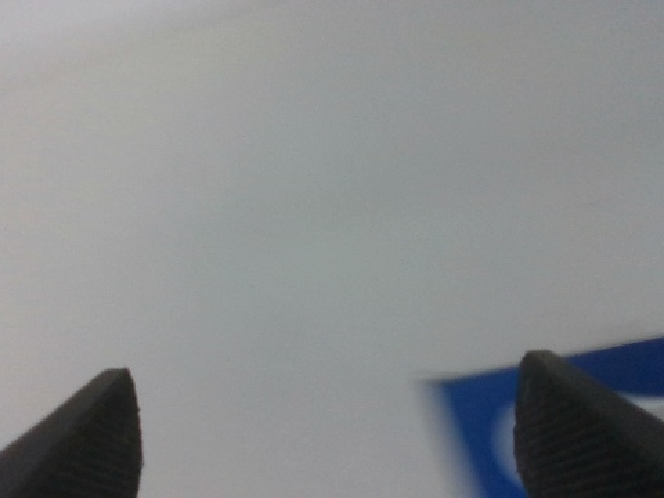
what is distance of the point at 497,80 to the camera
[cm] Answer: 42.6cm
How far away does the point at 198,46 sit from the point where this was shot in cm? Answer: 50.4cm
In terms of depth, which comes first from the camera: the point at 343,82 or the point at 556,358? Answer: The point at 556,358
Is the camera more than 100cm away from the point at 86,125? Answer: No
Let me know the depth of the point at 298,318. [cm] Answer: 41.5cm
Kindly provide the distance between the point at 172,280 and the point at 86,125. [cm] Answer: 16.2cm
